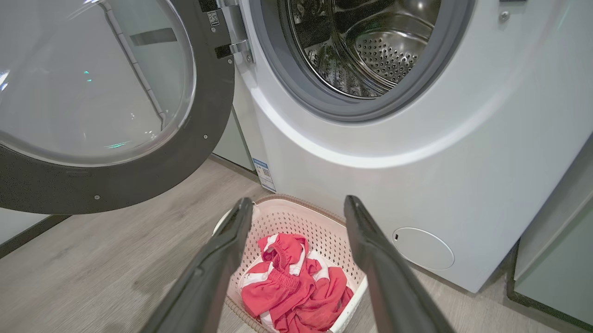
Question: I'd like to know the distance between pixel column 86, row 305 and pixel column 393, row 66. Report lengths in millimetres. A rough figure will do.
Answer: About 1047 mm.

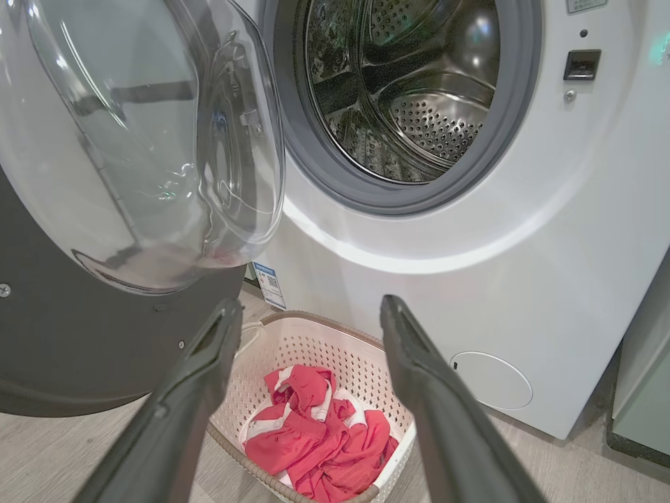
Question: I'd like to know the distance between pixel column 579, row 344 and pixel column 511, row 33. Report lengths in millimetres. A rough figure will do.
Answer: About 324 mm.

